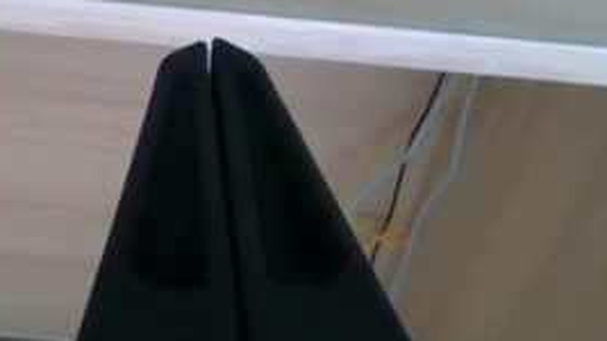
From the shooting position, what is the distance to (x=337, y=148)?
97.5 centimetres

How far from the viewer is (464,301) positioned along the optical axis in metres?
0.90

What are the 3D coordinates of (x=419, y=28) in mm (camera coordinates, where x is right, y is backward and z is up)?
(46, -317, 60)

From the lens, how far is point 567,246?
726mm

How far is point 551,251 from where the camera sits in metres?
0.75

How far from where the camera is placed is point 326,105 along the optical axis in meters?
0.93

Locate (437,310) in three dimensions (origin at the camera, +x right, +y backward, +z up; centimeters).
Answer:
(15.6, -97.2, -17.0)

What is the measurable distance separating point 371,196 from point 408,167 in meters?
0.07

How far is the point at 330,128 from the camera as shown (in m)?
0.95

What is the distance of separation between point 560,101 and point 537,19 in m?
0.42

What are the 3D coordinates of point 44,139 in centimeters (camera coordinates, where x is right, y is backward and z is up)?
(-34.1, -92.4, 3.7)

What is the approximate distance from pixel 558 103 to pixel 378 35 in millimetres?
474

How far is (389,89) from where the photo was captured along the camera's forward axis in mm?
921

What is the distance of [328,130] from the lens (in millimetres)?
953

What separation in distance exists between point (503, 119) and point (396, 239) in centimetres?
27.5

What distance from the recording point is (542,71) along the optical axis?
33.5 centimetres

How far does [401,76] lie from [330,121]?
0.339 feet
